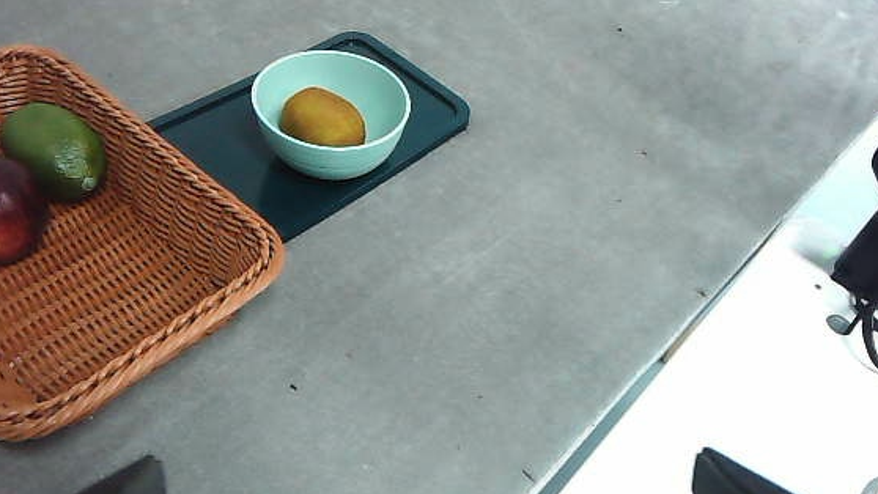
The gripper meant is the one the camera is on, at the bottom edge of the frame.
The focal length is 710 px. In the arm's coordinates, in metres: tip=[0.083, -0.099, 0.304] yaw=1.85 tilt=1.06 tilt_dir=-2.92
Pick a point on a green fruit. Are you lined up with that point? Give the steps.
Green fruit: at (57, 150)
Spot straight below the gripper: below the picture
Error right in the picture ≈ -0.227 m
Error up in the picture ≈ 0.323 m
Picture right, in the arm's axes = (cos(yaw), sin(yaw)) = (cos(1.85), sin(1.85)) = (-0.276, 0.961)
Picture up, in the arm's axes = (-sin(yaw), cos(yaw)) = (-0.961, -0.276)
Move = error right × picture right + error up × picture up = -0.227 × (-0.276, 0.961) + 0.323 × (-0.961, -0.276) = (-0.248, -0.307) m
Goal = tip + move = (0.083, -0.099) + (-0.248, -0.307) = (-0.165, -0.406) m
Length of the move = √((-0.248)² + (-0.307)²) = 0.395 m
Lined up (within 0.02 m)? 0.395 ≥ 0.02, so no
